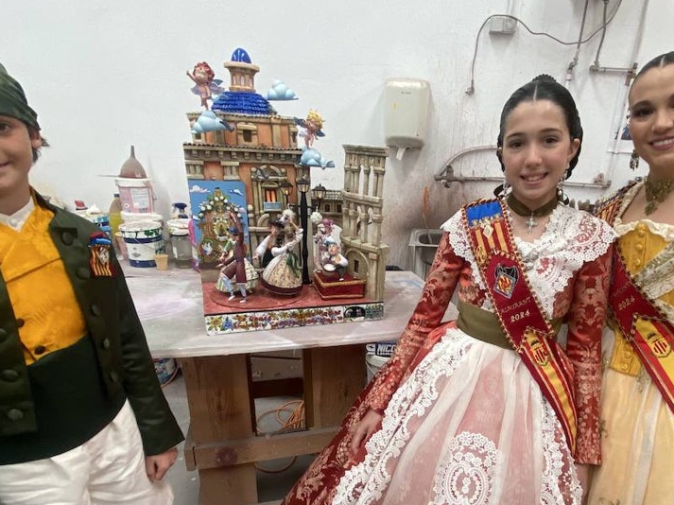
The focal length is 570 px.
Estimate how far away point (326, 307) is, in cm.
152.8
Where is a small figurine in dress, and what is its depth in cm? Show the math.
Pixel: (282, 257)
Opposite edges: (282, 295), (284, 212)
Span in pixels = √((284 − 282)² + (295 − 212)²) = 83 px
Actual span ≈ 22.8 cm
Depth = focal length × actual span / span in pixels = 570 × 22.8 / 83 = 156.6 cm
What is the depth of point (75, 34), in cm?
222.4
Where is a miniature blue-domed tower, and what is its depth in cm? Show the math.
Pixel: (247, 146)
Opposite edges: (231, 53), (265, 230)
Span in pixels = √((265 − 231)² + (230 − 53)²) = 180 px
Actual span ≈ 51.2 cm
Depth = focal length × actual span / span in pixels = 570 × 51.2 / 180 = 162.1 cm
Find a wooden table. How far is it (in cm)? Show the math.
Pixel: (234, 382)
Opposite edges: (184, 445), (418, 278)
Span in pixels = √((418 − 184)² + (445 − 278)²) = 287 px
Actual span ≈ 81.7 cm
Depth = focal length × actual span / span in pixels = 570 × 81.7 / 287 = 162.3 cm
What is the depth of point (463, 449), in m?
1.17
